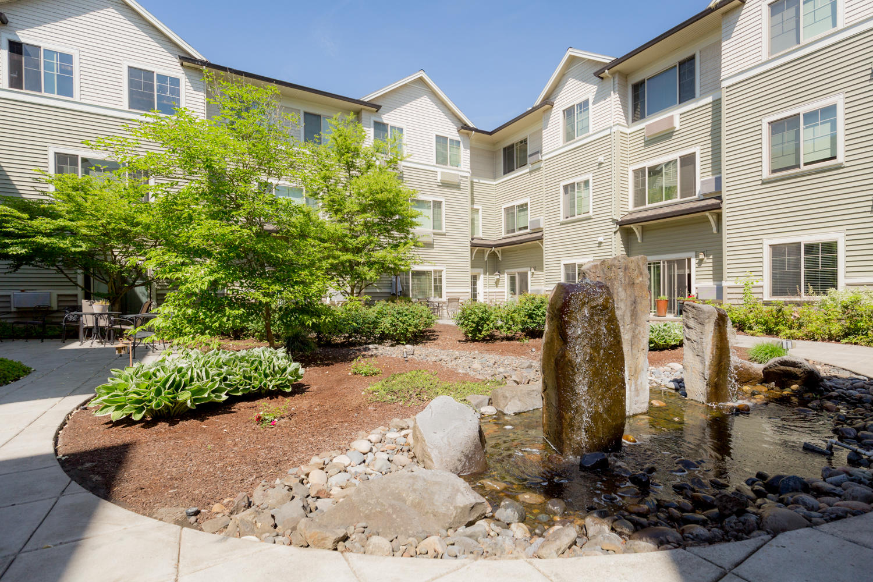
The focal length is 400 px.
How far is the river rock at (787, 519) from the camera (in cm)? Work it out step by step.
Endpoints: (761, 528), (804, 518)
Actual size ≈ 28.4 cm
Size in the image = sqrt((804 - 761)^2 + (528 - 518)^2) = 44 px
Depth = focal length * actual size / size in the image = 400 * 28.4 / 44 = 258.2 cm
